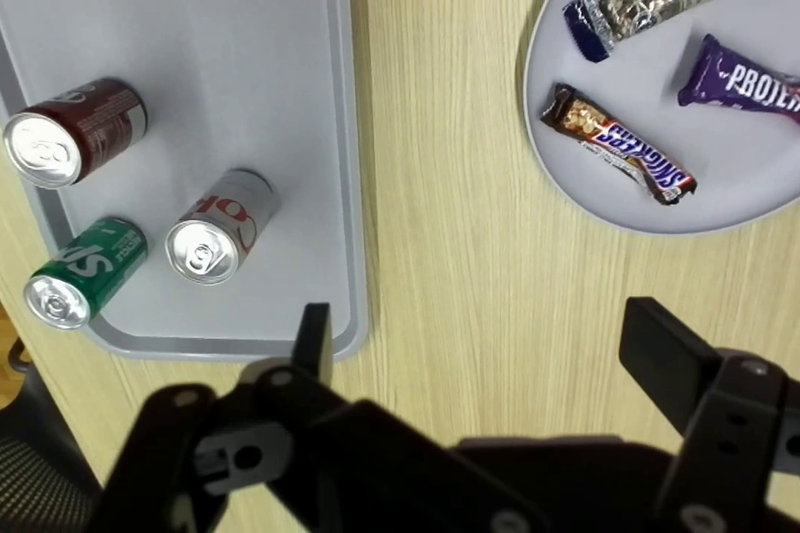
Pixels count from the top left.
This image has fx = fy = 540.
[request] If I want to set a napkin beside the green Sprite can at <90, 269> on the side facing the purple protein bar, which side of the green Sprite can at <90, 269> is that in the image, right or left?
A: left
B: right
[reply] B
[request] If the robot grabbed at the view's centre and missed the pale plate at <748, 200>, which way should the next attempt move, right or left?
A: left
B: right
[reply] B
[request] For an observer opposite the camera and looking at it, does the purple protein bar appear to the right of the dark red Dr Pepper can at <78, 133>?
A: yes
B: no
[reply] B
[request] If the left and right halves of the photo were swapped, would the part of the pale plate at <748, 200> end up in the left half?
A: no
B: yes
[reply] B
